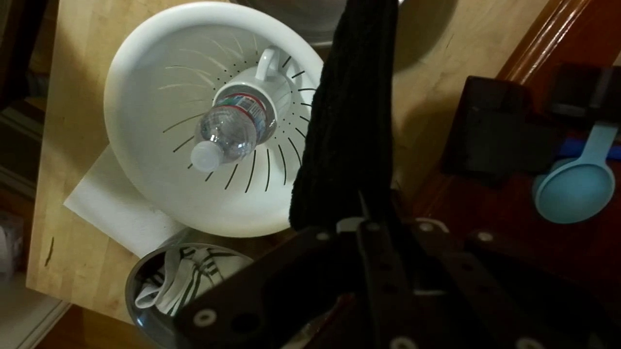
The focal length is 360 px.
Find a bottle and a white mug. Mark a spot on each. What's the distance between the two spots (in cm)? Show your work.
Bottle: pixel (236, 126), depth ≈ 36.0 cm
White mug: pixel (262, 76), depth ≈ 42.1 cm
Gap across the image ≈ 7.0 cm
Depth gap = 42.1 - 36.0 = 6.1 cm
Straight-line distance = √(gap across the image² + depth gap²) = √(7.0² + 6.1²) = 9.3 cm
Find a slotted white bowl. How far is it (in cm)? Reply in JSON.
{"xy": [201, 40], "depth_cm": 41.4}
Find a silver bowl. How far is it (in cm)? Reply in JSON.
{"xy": [311, 16], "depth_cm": 45.0}
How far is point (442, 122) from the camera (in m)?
0.511
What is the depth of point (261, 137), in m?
0.404
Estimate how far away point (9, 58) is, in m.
0.622
